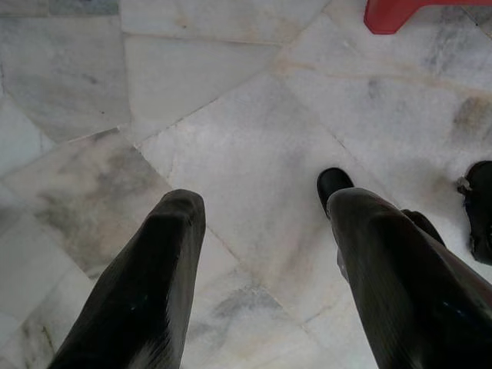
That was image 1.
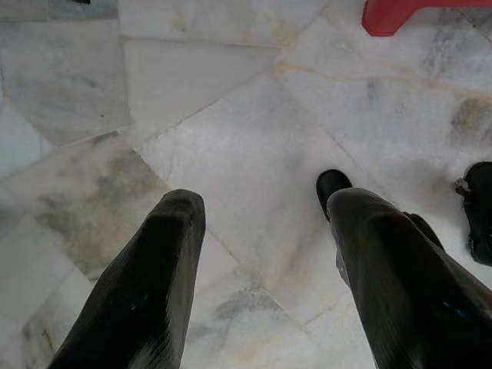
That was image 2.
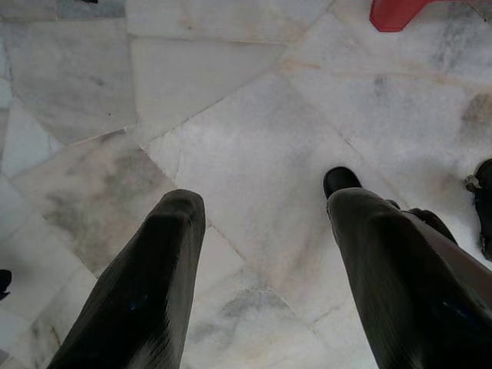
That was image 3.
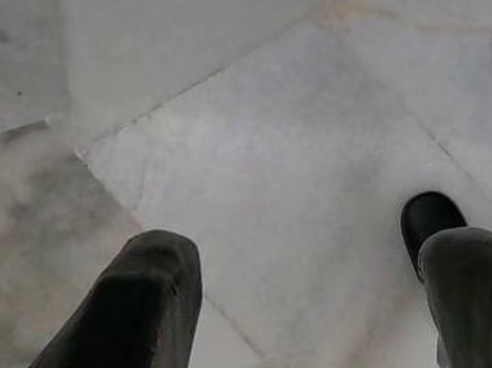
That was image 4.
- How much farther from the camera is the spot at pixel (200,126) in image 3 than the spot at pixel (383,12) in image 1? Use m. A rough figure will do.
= 0.12
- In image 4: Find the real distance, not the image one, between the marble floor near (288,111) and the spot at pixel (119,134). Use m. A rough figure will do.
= 0.21
